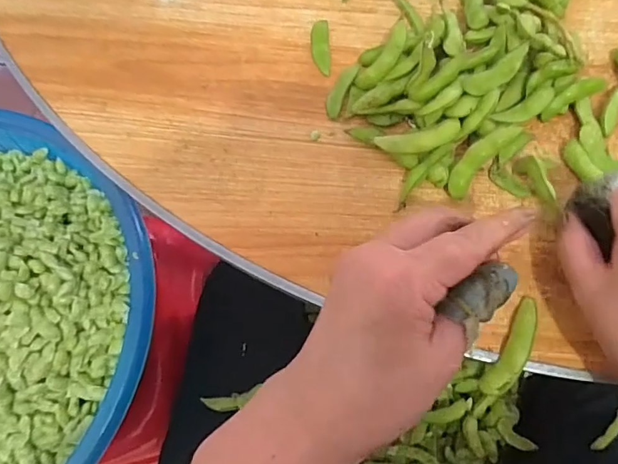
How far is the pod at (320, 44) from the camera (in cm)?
33.5
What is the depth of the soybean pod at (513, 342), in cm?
26.5
